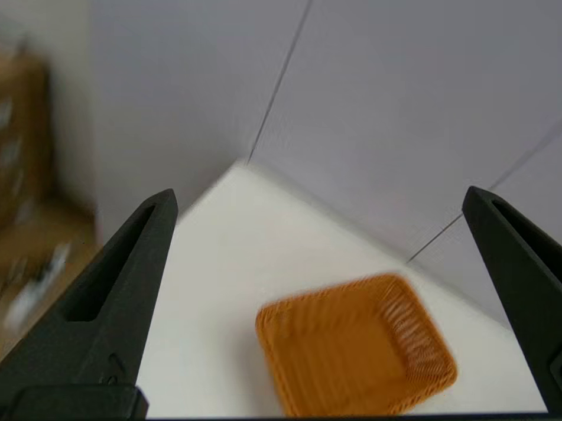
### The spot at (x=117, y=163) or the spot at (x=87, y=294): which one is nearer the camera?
spot at (x=87, y=294)

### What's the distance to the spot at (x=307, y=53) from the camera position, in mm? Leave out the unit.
592

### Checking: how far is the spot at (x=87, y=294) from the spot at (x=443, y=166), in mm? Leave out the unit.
614

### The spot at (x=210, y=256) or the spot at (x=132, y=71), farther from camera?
spot at (x=132, y=71)

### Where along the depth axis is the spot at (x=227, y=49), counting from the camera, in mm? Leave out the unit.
656

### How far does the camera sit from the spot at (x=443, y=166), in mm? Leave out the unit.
607

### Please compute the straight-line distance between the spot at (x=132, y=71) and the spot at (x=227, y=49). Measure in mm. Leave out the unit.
257

